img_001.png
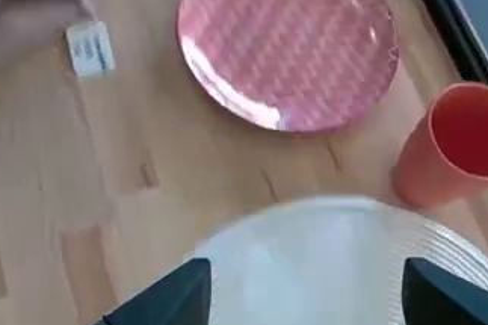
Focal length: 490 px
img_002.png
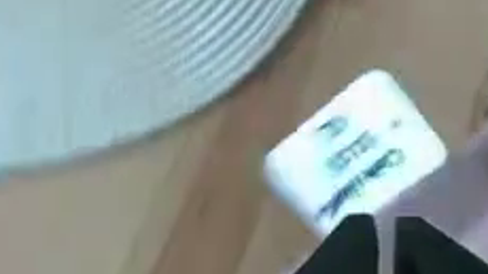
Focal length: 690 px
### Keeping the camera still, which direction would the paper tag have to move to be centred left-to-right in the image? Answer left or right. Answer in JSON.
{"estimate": "left"}

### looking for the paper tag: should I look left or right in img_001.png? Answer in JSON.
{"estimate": "left"}

